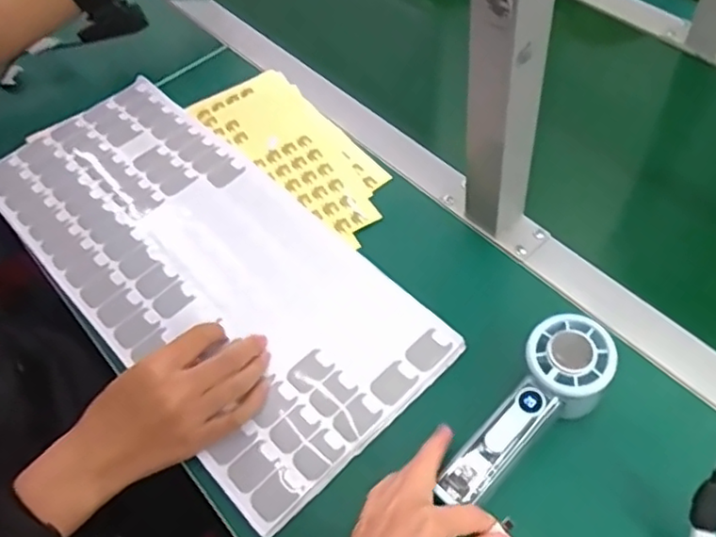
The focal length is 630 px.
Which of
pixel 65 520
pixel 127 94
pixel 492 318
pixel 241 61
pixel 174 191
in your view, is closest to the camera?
pixel 65 520

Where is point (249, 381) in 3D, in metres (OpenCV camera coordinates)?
(-0.076, 0.079, 0.455)

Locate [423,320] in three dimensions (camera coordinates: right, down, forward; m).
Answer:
(0.053, 0.041, 0.499)

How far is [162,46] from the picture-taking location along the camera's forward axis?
79.0cm

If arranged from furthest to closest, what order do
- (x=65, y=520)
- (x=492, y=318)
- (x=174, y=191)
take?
(x=174, y=191) > (x=492, y=318) > (x=65, y=520)

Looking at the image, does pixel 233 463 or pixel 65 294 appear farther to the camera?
pixel 65 294

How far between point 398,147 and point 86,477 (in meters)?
0.766

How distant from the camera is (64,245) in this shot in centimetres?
59.0

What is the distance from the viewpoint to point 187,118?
0.671 meters

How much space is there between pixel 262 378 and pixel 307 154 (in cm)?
23.9

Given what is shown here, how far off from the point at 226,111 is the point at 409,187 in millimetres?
228

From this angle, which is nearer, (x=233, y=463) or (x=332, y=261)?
(x=233, y=463)

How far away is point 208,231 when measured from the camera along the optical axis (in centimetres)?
57.3

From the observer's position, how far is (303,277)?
1.773 ft

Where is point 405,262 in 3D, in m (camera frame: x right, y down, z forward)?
(0.043, -0.005, 0.555)

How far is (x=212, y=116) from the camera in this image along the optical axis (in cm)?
67.4

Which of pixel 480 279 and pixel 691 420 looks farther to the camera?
pixel 480 279

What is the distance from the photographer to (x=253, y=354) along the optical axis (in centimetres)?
47.8

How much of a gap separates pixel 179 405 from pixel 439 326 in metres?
0.198

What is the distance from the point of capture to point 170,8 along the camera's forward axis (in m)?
0.766

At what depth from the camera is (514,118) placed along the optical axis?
0.436 meters

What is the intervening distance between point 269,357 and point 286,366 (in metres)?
0.016

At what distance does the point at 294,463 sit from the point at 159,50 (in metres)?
0.568
